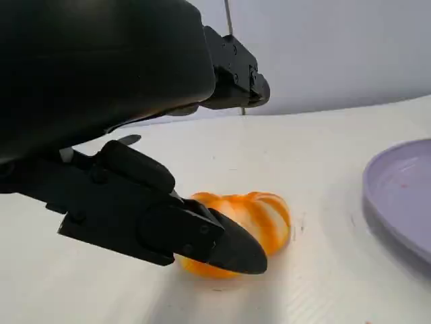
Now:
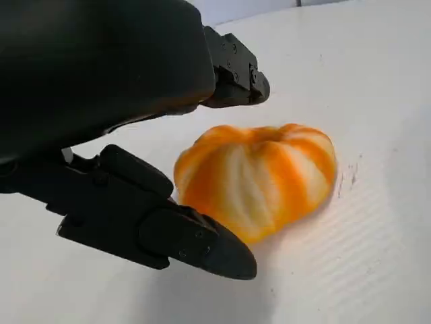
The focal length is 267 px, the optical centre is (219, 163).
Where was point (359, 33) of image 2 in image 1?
[289, 135]
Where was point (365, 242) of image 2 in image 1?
[317, 267]
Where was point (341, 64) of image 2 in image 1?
[280, 154]
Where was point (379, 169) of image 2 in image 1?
[317, 221]
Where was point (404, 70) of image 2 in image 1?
[321, 160]
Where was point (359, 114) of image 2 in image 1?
[298, 187]
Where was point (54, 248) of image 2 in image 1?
[31, 310]
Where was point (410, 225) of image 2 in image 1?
[343, 253]
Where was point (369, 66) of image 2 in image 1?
[299, 156]
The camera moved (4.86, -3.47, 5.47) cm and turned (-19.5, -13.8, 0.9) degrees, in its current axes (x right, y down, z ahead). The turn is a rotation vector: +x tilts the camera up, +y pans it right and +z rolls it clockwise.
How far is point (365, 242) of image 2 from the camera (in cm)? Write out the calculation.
Same point in image 1: (317, 267)
Lens distortion: small
Without the rotation = (317, 267) rotated by (19.5, 13.8, -0.9) degrees = (389, 175)
Shift in y = 175 - 242 = -67 px
Pixels from centre = 175 - 163 = 12 px
Depth = (focal length × move down - pixels from centre × move ahead) / shift = (267 × (-3.47) - 12 × 5.47) / (-67) = (-926.49 - 65.64) / (-67) = -992.13 / (-67) = 14.8 cm
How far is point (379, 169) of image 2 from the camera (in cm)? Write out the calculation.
Same point in image 1: (317, 221)
Lens distortion: small
Without the rotation = (317, 221) rotated by (19.5, 13.8, -0.9) degrees = (397, 128)
Shift in y = 128 - 169 = -41 px
Pixels from centre = 128 - 163 = -35 px
Depth = (focal length × move down - pixels from centre × move ahead) / shift = (267 × (-3.47) - (-35) × 5.47) / (-41) = (-926.49 - (-191.45)) / (-41) = -735.04 / (-41) = 17.9 cm
